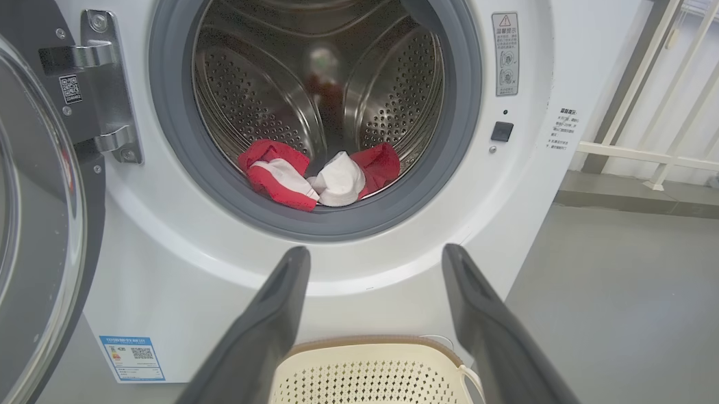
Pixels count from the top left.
- Is the spot at (x=386, y=202) located more distant from the camera compared to the spot at (x=714, y=85)? Return a boolean.
- False
- Can you tell me which is farther away, the spot at (x=35, y=349) or the spot at (x=205, y=299)?
- The spot at (x=205, y=299), I'd say.
- Checking: how far is the spot at (x=352, y=270) from my camera right now? No need to be exact.
- Roughly 441 mm.
- So how far away from us is the spot at (x=421, y=266) in this picture? No need to be exact.
- Close to 434 mm.
